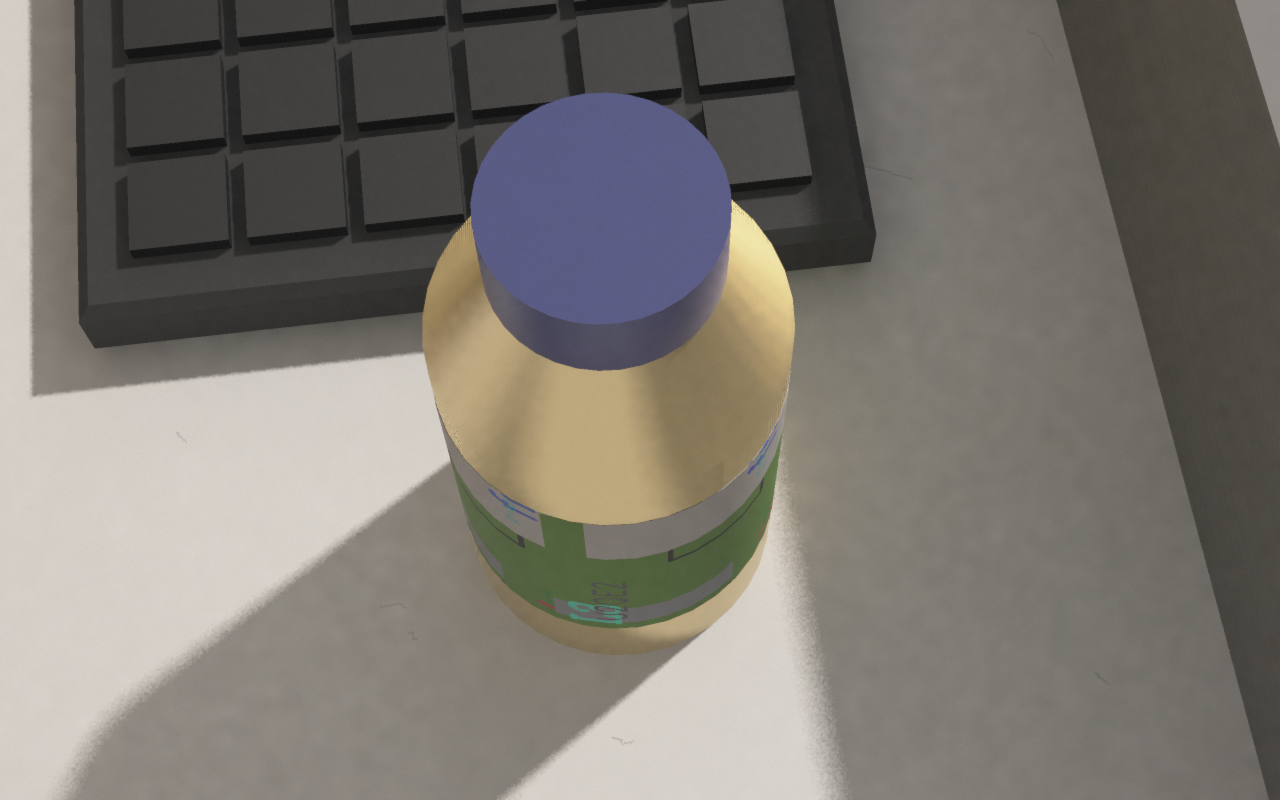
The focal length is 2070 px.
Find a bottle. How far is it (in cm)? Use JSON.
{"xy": [611, 375], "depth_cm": 24.5}
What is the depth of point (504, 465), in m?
0.259
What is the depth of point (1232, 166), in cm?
29.1
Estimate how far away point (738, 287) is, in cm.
25.3
